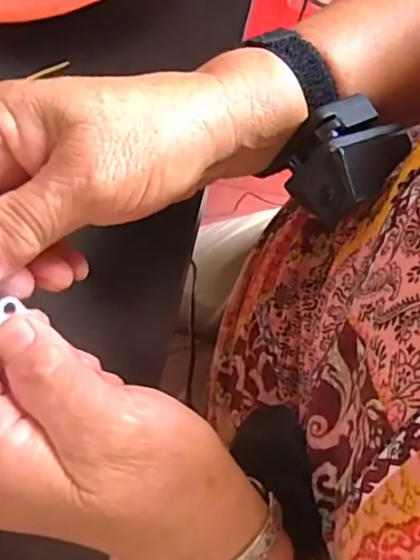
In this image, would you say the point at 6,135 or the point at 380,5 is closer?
the point at 6,135

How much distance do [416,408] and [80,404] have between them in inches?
4.26

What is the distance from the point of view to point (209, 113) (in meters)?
0.219

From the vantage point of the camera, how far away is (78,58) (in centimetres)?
34.8

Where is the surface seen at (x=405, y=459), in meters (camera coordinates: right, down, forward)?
(0.064, 0.058, 0.190)

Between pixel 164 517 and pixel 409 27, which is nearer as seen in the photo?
pixel 164 517

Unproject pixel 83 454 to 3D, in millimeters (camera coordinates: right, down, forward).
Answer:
(-37, 51, 178)

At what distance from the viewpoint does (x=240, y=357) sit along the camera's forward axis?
353mm

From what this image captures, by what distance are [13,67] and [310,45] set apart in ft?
0.630

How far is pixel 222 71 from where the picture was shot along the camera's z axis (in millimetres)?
231

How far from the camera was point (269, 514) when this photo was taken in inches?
8.64

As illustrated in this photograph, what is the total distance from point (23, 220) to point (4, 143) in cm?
2.9

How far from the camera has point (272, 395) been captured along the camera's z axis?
1.048 feet

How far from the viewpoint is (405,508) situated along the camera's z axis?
18.2 centimetres

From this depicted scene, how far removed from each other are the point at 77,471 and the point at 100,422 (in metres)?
0.015

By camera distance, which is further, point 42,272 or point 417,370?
point 42,272

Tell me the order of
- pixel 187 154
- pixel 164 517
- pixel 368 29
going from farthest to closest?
pixel 368 29 → pixel 187 154 → pixel 164 517

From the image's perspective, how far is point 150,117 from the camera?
0.206 m

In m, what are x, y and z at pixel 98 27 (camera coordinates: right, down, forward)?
(-0.069, -0.156, 0.345)

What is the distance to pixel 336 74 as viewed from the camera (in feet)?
0.820

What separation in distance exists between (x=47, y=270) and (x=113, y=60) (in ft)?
0.614

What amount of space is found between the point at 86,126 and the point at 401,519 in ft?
0.536

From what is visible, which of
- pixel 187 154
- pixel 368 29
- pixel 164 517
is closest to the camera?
pixel 164 517
